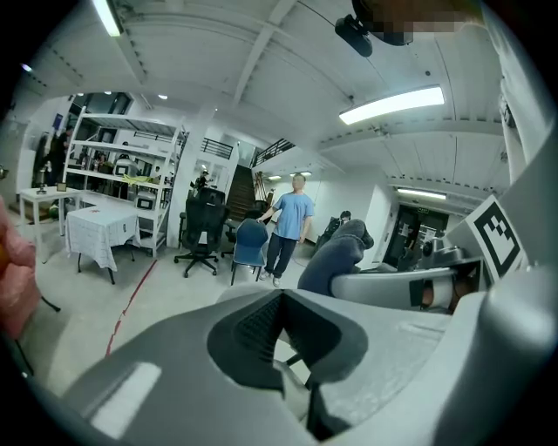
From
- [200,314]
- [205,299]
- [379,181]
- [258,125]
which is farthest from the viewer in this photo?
[379,181]

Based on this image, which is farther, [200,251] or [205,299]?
[200,251]

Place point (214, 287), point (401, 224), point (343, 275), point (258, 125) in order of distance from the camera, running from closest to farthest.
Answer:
1. point (343, 275)
2. point (214, 287)
3. point (258, 125)
4. point (401, 224)

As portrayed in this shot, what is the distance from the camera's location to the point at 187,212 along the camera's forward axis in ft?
4.265

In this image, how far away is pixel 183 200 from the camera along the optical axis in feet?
6.128

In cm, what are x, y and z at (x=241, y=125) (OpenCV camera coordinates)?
(-127.8, -329.1, 365.5)

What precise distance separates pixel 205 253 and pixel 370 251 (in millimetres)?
3801

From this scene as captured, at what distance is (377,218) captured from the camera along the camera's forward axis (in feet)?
10.034

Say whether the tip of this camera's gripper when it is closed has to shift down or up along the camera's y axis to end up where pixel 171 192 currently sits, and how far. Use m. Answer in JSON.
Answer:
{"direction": "up", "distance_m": 0.577}

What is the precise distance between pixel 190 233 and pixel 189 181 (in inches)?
40.58

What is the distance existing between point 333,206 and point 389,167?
69.88 inches

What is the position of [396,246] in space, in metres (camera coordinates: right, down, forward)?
(3.956, 0.769, 3.649)

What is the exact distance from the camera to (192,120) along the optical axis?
2.471 metres

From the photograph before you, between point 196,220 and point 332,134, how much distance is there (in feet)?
9.281

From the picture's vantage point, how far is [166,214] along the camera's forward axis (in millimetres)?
1855

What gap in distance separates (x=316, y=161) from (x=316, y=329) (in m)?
4.440

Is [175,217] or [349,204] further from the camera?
[349,204]

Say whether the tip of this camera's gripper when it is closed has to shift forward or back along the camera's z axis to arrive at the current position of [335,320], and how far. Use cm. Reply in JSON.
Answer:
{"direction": "back", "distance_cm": 5.2}

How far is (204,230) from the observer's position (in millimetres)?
1428

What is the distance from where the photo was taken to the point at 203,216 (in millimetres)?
1350

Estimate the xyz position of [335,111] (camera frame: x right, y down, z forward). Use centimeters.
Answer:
(86.4, -179.5, 163.2)

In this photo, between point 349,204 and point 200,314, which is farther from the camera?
point 349,204

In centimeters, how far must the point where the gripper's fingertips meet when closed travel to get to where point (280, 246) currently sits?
184.6

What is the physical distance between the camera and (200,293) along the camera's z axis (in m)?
1.245

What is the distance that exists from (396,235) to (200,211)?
5.466 m

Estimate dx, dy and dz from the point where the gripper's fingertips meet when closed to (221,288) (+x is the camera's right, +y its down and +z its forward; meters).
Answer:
(-0.734, 0.730, 1.325)

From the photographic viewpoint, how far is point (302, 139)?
2628mm
